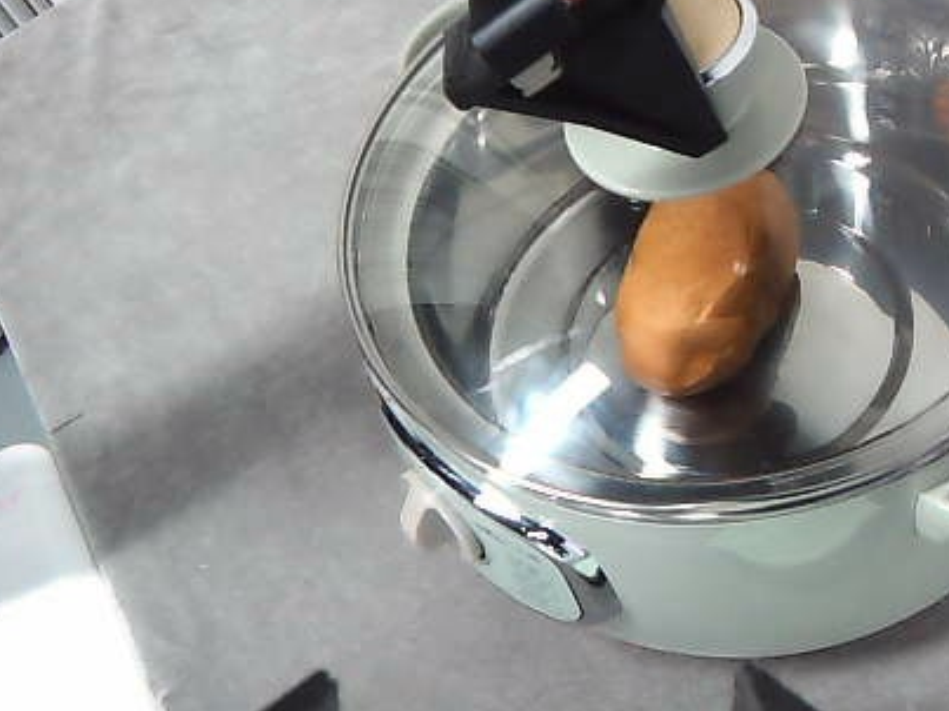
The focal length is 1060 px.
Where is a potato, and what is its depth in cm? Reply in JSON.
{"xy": [707, 281], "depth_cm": 35.9}
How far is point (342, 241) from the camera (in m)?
0.356
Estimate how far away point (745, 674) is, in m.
0.134
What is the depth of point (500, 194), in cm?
42.3
